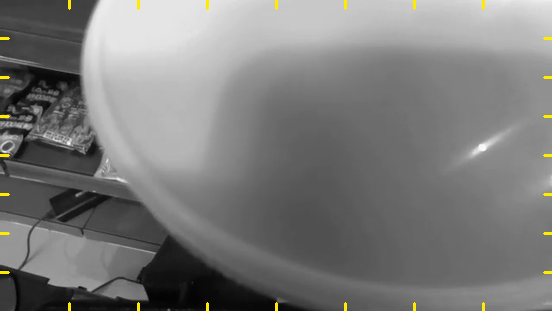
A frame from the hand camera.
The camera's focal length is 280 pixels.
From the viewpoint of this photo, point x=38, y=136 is 27.0 inches away.
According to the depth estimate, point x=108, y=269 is 41.8 inches from the camera.
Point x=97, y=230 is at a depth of 40.5 inches.
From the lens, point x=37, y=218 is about 40.7 inches away.
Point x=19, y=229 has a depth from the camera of 43.6 inches.
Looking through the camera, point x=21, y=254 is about 42.4 inches away.
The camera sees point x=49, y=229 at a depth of 42.4 inches.
